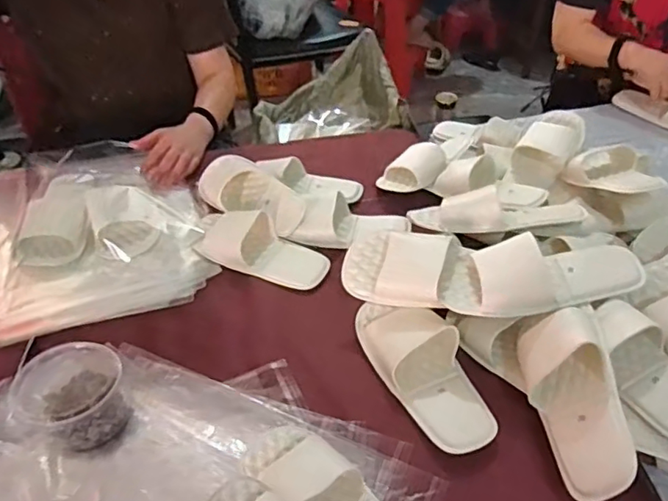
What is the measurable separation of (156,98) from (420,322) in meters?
0.815

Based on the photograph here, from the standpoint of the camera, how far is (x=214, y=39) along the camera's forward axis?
1236 mm

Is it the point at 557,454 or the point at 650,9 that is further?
the point at 650,9

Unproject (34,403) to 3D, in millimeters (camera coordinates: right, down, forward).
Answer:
(-345, 184, 674)

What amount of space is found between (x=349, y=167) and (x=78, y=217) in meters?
0.465

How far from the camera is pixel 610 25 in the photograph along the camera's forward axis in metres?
1.194

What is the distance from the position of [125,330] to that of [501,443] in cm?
51.7

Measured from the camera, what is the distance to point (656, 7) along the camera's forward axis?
3.822ft

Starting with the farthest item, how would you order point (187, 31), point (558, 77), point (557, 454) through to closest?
point (558, 77), point (187, 31), point (557, 454)

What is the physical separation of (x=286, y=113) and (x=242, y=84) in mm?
632

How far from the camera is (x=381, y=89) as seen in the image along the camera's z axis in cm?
141.5

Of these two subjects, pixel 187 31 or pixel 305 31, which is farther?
pixel 305 31

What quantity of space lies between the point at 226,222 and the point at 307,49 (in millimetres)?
1298

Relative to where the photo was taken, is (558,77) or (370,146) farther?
(558,77)

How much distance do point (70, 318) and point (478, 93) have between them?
1.978 metres

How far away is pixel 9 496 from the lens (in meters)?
0.587

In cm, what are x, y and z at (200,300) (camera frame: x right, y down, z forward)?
(-18.7, 7.7, 82.7)

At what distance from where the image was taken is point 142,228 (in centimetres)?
91.9

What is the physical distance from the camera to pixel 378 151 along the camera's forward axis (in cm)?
113.3

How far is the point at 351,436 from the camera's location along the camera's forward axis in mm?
638

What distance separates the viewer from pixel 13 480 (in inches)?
23.63

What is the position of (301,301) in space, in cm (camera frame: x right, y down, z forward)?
(-4.2, 7.8, 81.1)

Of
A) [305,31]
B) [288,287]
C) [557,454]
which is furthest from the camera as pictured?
[305,31]
